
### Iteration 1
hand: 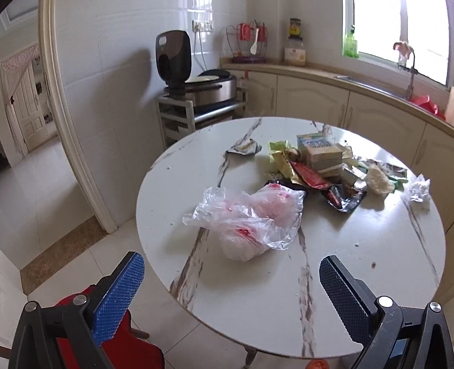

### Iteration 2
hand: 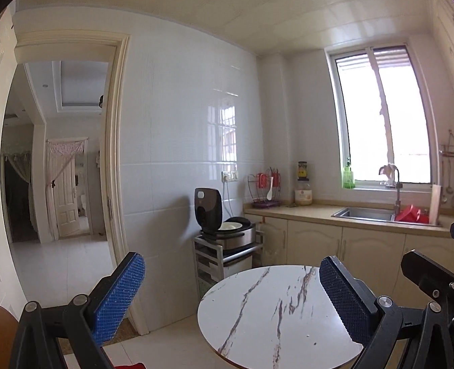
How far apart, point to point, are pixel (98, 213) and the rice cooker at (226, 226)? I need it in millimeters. approximately 3043 millimetres
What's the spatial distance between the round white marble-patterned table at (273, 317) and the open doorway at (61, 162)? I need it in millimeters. approximately 4280 millimetres
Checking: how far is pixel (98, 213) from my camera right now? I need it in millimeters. approximately 3389 millimetres
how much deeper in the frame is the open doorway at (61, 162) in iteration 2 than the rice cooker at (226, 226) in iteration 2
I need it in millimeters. approximately 1687 millimetres
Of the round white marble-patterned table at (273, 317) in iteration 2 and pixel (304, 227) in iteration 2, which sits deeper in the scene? pixel (304, 227) in iteration 2
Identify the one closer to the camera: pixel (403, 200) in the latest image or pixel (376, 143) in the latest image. pixel (403, 200) in the latest image
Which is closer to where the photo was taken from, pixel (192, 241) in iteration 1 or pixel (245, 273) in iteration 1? pixel (245, 273) in iteration 1
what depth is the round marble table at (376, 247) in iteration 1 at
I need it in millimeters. approximately 209 millimetres
